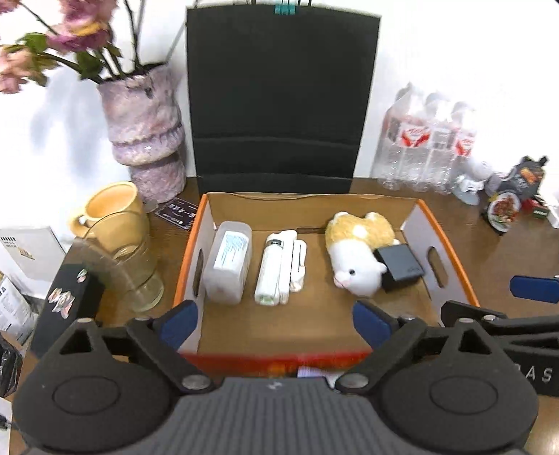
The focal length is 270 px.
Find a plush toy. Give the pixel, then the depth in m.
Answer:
(358, 254), 0.319 m

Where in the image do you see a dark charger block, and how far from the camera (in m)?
[399, 267], 0.328 m

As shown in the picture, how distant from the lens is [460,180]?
51.5cm

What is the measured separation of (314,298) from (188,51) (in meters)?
0.36

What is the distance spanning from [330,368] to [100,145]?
590 millimetres

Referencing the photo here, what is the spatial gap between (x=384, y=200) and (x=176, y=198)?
355 mm

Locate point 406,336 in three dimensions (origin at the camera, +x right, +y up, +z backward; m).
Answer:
(0.044, -0.037, -0.079)

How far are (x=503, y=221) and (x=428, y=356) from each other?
541 mm

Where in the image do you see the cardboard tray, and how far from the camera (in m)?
(311, 207), 0.383 m

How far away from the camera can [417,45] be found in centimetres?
35.2

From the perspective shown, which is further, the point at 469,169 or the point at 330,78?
the point at 469,169

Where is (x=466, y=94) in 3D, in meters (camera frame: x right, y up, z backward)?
(0.381, 0.275, -0.402)

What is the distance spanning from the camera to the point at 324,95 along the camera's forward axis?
33.3 cm

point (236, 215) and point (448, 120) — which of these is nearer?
point (236, 215)

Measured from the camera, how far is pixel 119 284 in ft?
0.82

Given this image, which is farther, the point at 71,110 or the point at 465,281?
the point at 71,110

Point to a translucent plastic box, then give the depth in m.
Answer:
(228, 263), 0.281 m

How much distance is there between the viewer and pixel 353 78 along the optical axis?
1.026 ft

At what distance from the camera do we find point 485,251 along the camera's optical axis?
40.1cm

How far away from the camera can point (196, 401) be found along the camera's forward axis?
49mm

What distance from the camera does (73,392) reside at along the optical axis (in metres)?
0.04
